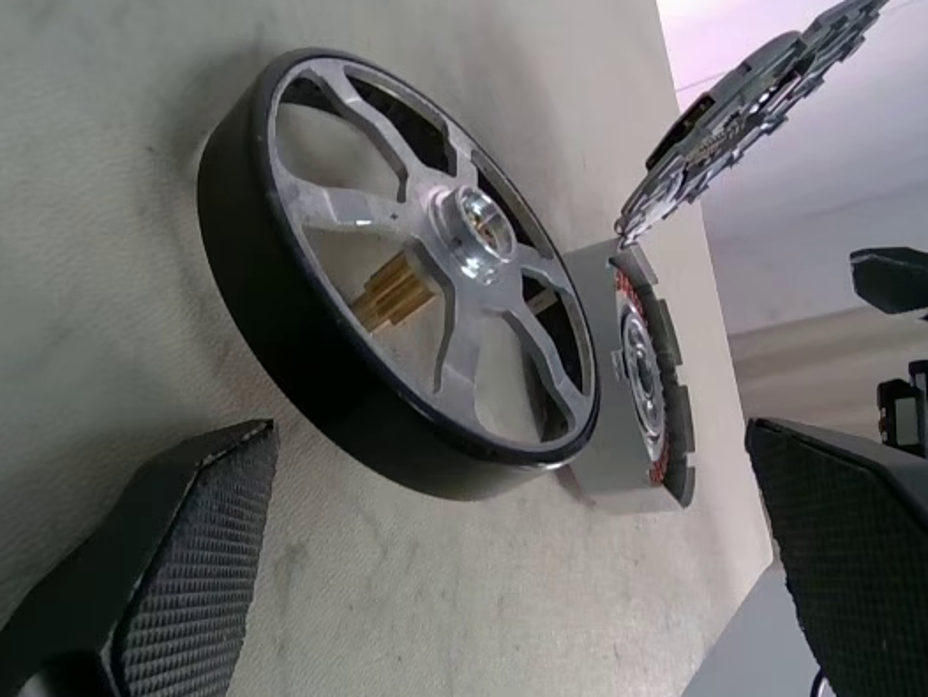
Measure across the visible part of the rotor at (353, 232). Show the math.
Real size ≈ 7.9 cm
Edge pixels: (243, 98), (547, 470)
Size in pixels = √((547 - 243)² + (470 - 98)²) = 480 px
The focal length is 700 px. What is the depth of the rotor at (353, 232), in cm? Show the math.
Depth = focal length · real size / size in pixels = 700 · 7.9 / 480 = 11.5 cm
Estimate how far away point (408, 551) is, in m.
0.143
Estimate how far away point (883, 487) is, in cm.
7.0
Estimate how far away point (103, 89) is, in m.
0.101
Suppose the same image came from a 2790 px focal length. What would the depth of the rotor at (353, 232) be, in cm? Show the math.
Depth = focal length · real size / size in pixels = 2790 · 7.9 / 480 = 45.9 cm
